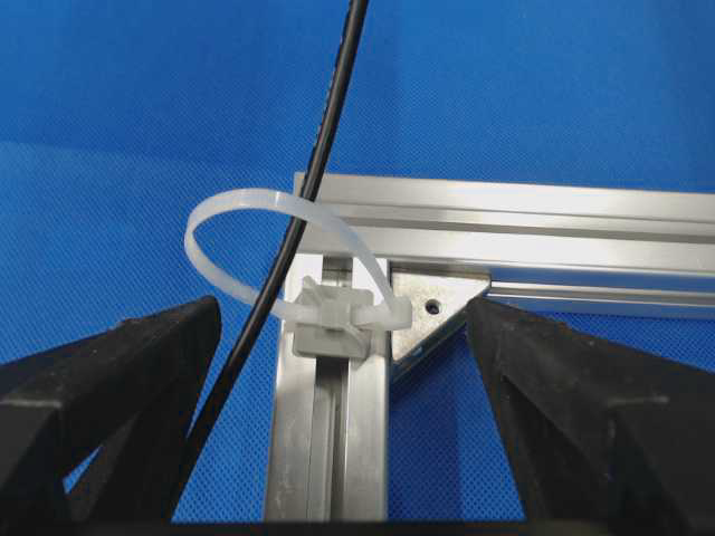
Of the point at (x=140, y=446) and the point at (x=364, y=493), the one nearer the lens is the point at (x=140, y=446).
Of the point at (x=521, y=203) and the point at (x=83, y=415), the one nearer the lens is the point at (x=83, y=415).
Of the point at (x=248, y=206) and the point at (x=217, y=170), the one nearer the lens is the point at (x=248, y=206).
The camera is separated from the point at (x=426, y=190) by 211 mm.
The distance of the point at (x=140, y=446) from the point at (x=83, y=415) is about 34 mm.
